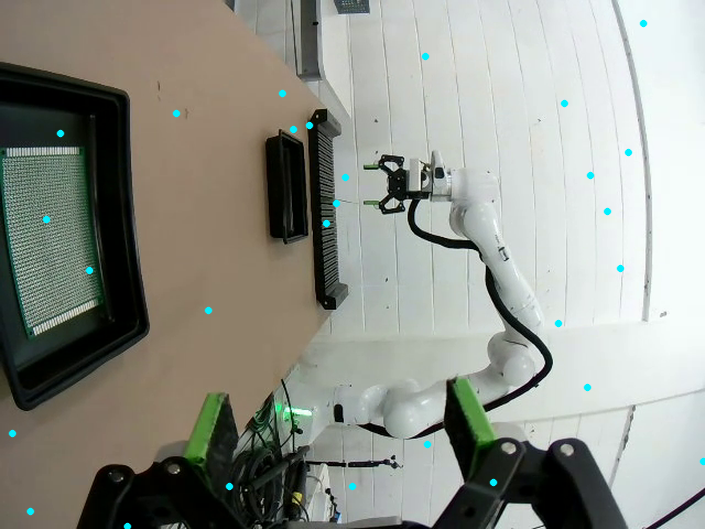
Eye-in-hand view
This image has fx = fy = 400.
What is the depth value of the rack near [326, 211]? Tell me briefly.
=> I'd say 97 centimetres.
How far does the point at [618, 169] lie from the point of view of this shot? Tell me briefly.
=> Somewhere near 181 centimetres.
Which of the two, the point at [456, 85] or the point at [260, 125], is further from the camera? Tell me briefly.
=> I think the point at [456, 85].
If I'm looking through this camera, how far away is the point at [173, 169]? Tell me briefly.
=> The point at [173, 169] sits about 36 centimetres away.
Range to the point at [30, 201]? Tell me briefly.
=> 19 centimetres, roughly.
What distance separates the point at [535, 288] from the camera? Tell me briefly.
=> 198 centimetres or so.
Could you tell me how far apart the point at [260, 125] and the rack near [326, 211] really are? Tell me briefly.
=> The distance is about 39 centimetres.
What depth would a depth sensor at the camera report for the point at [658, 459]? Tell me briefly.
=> I'd estimate 188 centimetres.
